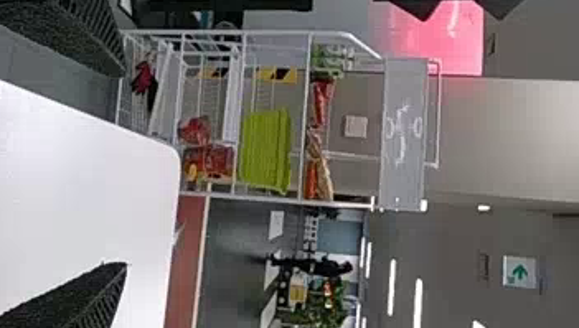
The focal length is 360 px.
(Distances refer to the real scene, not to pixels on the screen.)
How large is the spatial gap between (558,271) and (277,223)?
5.304 m

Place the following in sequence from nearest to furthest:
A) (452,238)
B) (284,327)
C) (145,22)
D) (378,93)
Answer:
(145,22) → (378,93) → (452,238) → (284,327)

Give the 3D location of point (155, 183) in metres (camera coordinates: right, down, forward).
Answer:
(-0.181, 0.027, 0.474)

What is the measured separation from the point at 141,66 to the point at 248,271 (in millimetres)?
3992

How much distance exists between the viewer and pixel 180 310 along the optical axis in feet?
9.193

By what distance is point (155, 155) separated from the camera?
1.540ft

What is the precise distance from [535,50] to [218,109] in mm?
3001

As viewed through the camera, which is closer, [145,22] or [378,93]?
[145,22]

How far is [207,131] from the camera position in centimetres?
157.3

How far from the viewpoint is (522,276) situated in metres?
2.806

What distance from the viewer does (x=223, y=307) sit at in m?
3.933

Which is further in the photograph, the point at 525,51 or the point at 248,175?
the point at 525,51

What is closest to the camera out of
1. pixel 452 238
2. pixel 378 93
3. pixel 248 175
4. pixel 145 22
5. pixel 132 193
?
pixel 132 193

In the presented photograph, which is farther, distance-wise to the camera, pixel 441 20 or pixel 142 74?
pixel 441 20

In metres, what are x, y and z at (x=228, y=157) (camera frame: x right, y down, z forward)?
(-0.274, -0.029, 1.586)

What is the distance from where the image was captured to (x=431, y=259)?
5684 mm

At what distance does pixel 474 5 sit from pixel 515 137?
2.678 feet

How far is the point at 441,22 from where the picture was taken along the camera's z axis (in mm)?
2209

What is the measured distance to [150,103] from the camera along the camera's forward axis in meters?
1.742

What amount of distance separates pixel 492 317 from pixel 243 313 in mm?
3038

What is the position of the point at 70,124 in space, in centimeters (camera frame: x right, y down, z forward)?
(-19.6, -3.5, 30.8)

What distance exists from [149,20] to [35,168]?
6.017ft

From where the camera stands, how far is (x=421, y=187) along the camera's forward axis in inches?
64.49
